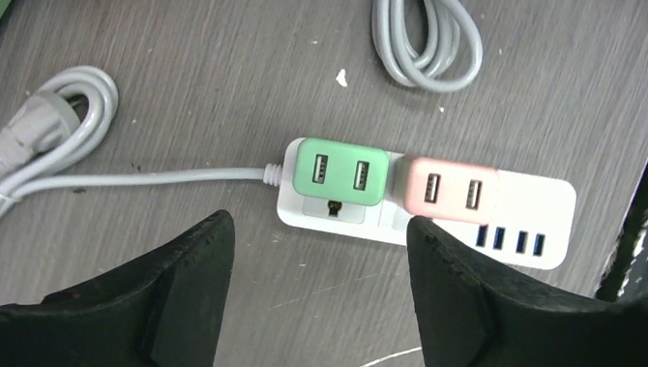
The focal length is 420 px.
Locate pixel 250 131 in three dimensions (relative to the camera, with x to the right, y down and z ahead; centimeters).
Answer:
(-4.5, -3.2, 25.5)

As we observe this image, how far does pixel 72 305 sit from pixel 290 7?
0.734 ft

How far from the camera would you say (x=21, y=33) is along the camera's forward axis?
256 mm

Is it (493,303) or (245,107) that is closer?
(493,303)

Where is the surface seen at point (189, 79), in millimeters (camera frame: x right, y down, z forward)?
(-83, -64, 254)

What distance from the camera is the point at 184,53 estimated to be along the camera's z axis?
0.832 ft

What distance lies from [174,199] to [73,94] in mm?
85

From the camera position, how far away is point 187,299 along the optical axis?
0.329ft

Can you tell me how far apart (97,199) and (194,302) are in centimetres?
19.1

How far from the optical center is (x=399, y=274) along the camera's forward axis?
10.16 inches

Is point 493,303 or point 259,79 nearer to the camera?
point 493,303

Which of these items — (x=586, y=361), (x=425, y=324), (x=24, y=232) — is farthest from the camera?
(x=24, y=232)

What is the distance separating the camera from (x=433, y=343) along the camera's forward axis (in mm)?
113

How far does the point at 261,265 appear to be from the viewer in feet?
0.85

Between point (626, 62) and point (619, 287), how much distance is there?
0.447 feet

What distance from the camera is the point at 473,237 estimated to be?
224mm

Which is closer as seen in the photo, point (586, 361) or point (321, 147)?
point (586, 361)

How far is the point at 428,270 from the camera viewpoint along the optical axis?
0.12 metres

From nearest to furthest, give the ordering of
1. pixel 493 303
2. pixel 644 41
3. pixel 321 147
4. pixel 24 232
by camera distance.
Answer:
pixel 493 303, pixel 321 147, pixel 644 41, pixel 24 232

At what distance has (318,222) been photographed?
22.7 centimetres

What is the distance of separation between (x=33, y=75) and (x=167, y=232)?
0.13 metres

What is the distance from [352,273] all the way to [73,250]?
0.577ft

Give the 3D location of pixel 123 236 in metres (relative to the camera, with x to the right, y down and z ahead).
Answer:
(-0.126, 0.033, 0.262)
